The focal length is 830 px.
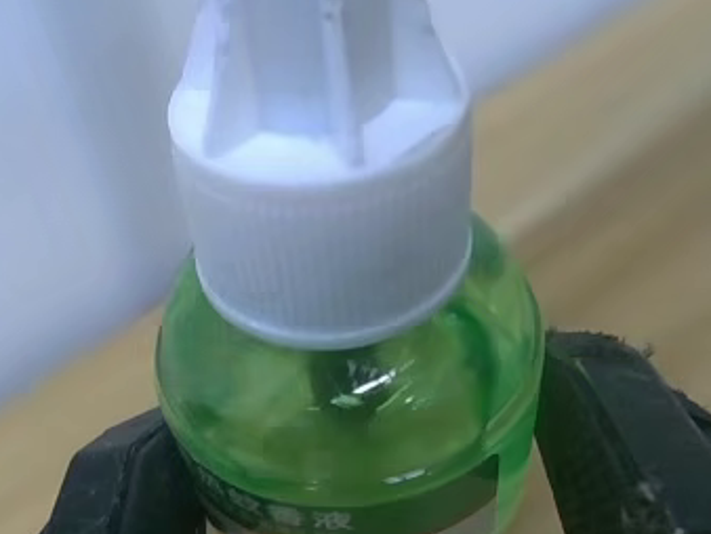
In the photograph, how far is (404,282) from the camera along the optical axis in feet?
0.228

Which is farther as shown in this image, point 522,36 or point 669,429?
point 522,36

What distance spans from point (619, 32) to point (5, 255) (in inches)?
9.02

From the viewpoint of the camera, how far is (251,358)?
76 millimetres

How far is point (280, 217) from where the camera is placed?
6.5 cm

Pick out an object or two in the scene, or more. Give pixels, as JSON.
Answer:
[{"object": "green liquid bottle", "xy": [348, 406]}]

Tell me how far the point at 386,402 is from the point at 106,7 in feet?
0.453

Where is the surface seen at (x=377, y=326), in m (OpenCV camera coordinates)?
(0.002, 0.005, 0.071)

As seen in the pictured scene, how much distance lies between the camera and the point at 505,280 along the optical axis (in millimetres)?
87

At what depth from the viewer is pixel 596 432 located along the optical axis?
0.252ft

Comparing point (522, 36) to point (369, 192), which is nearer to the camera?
point (369, 192)

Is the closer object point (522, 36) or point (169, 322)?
point (169, 322)

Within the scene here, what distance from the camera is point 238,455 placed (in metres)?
0.078

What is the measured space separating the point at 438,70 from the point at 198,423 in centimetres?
3.9

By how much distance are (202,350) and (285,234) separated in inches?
0.77

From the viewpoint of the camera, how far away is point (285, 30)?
0.062m

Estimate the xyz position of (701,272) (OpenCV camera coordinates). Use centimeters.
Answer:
(8.5, 0.2, 21.2)

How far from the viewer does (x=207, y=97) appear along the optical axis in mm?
65
